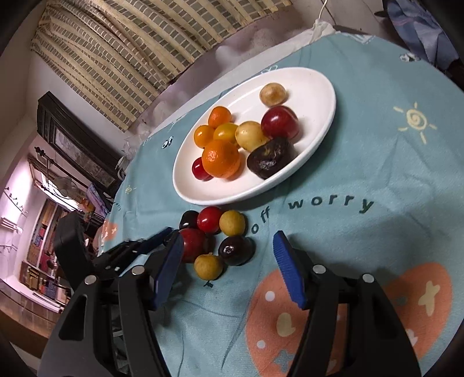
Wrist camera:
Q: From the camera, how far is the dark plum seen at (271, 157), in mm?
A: About 152 millimetres.
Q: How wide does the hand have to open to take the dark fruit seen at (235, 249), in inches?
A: Approximately 1.3 inches.
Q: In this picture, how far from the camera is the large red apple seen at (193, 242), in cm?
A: Around 17.1 centimetres.
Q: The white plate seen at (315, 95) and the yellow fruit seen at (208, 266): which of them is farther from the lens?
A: That would be the white plate.
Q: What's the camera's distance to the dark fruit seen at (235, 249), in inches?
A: Depth: 5.6 inches.
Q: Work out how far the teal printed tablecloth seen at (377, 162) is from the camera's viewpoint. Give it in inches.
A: Estimated at 4.1 inches.
